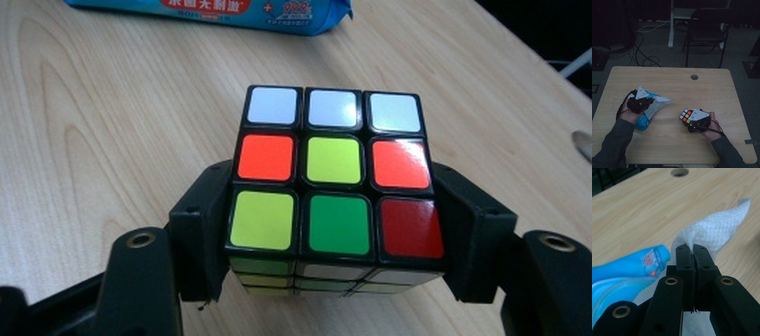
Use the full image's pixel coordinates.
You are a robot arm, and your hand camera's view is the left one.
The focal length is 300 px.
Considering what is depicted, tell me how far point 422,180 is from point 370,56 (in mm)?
222

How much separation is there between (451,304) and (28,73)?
269 millimetres

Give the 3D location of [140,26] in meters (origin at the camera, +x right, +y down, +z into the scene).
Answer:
(-0.108, -0.099, 0.211)

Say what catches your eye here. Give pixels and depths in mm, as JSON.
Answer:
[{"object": "puzzle cube", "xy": [336, 173], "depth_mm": 73}]

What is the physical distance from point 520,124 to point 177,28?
30.7cm

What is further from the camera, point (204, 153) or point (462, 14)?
point (462, 14)

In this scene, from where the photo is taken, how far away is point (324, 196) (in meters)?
0.071

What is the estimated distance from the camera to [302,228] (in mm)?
67

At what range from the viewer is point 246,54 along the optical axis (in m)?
0.225

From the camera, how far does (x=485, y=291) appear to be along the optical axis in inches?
2.68

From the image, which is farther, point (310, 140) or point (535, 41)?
point (535, 41)

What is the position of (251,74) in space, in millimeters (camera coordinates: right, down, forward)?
(-31, -66, 216)

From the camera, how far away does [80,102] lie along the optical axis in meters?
0.168

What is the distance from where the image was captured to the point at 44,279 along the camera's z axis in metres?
0.124

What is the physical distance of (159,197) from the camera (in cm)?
15.4

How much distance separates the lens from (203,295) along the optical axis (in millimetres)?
72

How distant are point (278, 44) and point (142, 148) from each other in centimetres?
13.7

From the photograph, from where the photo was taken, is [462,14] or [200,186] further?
[462,14]
